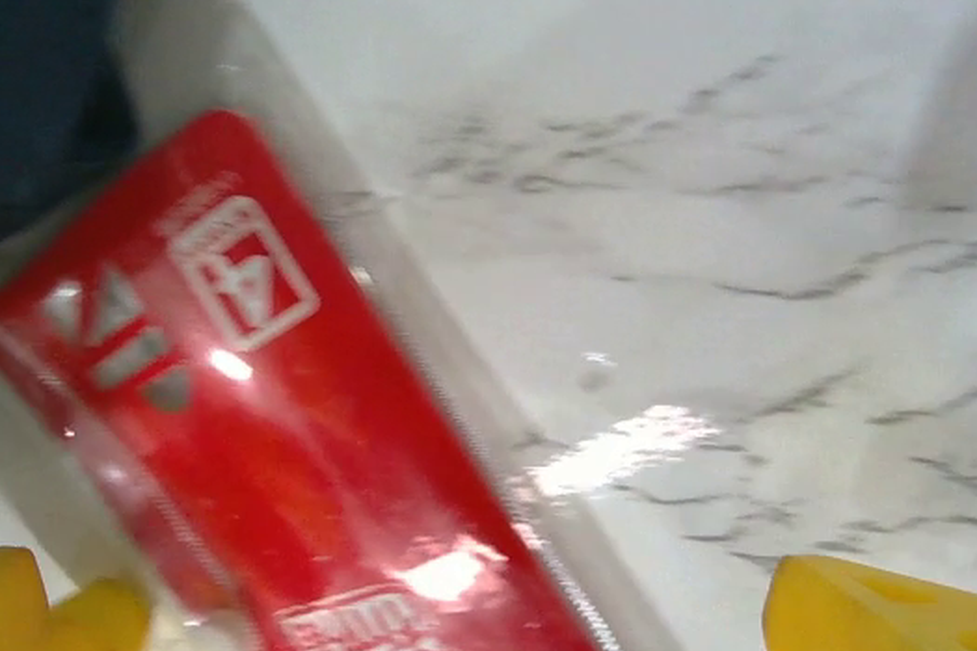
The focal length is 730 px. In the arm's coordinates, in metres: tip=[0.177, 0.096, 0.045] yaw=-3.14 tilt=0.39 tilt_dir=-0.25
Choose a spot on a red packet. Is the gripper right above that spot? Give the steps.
Red packet: at (209, 358)
Where the gripper would land: (483, 462)
Error right in the image ≈ -0.051 m
Error up in the image ≈ 0.013 m
Image right, in the arm's axes = (cos(yaw), sin(yaw)) = (cos(-3.14), sin(-3.14)) = (-1.000, -0.002)
Image up, in the arm's axes = (-sin(yaw), cos(yaw)) = (0.002, -1.000)
Move = error right · image right + error up · image up = -0.051 · (-1.000, -0.002) + 0.013 · (0.002, -1.000) = (0.051, -0.013) m
New position = tip + move = (0.177, 0.096) + (0.051, -0.013) = (0.228, 0.083) m
Distance to move = √(0.051² + (-0.013)²) = 0.053 m
Lined up (within 0.02 m)? 0.053 ≥ 0.02, so no
